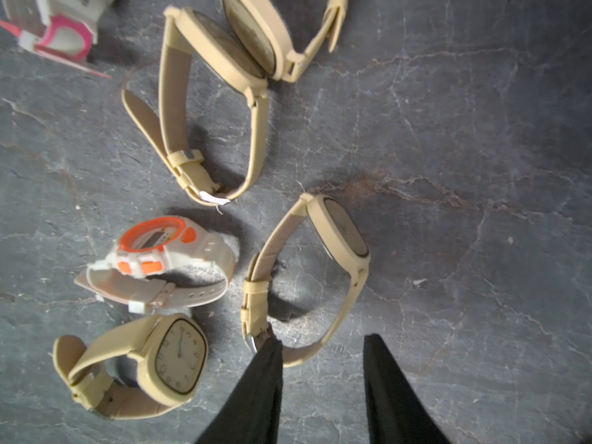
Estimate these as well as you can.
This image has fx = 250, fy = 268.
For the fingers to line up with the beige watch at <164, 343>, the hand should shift 2.9 inches left.
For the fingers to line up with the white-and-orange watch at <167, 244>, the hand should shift 2.6 inches left.
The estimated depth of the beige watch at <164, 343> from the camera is 4.5 inches.
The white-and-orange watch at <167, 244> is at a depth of 4.1 inches.
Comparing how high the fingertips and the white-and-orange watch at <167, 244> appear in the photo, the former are lower.
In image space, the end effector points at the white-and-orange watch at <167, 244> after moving up.
